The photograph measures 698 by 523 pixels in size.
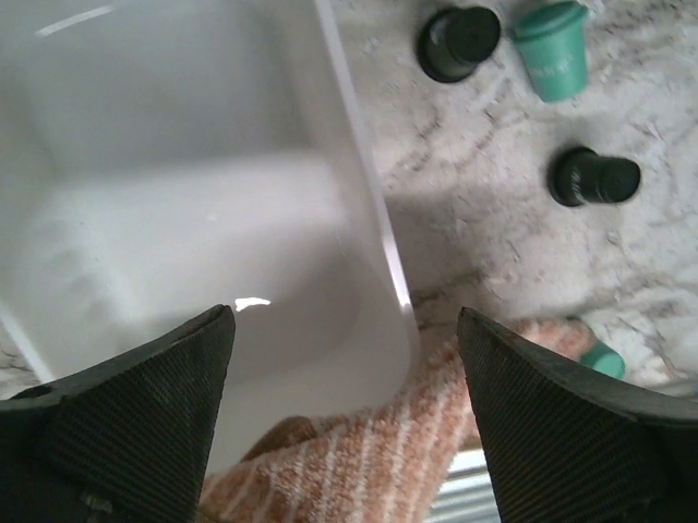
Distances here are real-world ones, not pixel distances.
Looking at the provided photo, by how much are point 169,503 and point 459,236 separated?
215 mm

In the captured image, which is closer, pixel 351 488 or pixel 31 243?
pixel 351 488

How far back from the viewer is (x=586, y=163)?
9.34 inches

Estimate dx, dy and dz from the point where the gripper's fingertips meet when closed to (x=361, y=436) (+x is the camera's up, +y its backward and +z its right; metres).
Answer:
(-0.050, -0.016, 0.011)

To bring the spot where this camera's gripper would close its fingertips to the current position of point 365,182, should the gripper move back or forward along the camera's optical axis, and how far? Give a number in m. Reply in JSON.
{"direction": "forward", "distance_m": 0.035}

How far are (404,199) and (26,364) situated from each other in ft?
0.78

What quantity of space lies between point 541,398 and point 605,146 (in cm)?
23.8

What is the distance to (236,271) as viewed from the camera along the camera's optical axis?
24.7 cm

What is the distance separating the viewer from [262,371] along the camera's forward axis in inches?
10.66

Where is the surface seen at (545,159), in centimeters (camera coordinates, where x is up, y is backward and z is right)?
(6.3, -26.0, 12.1)

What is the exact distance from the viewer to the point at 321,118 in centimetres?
23.0

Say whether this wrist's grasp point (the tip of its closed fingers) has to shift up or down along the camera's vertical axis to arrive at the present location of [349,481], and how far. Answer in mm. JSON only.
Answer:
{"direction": "down", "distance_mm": 66}

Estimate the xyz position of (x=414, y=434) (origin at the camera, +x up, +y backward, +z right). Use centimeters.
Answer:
(-6.7, -16.7, 2.6)

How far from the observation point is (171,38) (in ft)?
0.68

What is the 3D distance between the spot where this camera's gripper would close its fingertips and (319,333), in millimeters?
123

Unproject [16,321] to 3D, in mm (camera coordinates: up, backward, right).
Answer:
(-25, -176, -138)

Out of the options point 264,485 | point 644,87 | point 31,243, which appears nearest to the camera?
point 264,485

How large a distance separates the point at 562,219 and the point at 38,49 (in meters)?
0.30

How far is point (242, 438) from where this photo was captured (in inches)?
11.27

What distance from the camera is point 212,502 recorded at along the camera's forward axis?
0.523ft

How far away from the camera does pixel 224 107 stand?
8.65 inches

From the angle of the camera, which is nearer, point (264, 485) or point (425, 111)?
point (264, 485)

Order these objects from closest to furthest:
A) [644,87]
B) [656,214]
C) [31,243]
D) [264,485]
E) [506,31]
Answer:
1. [264,485]
2. [31,243]
3. [506,31]
4. [644,87]
5. [656,214]

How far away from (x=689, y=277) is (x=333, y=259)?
263 mm

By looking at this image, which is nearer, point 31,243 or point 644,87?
point 31,243

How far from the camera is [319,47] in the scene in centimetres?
22.0

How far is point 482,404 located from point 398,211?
0.15 m
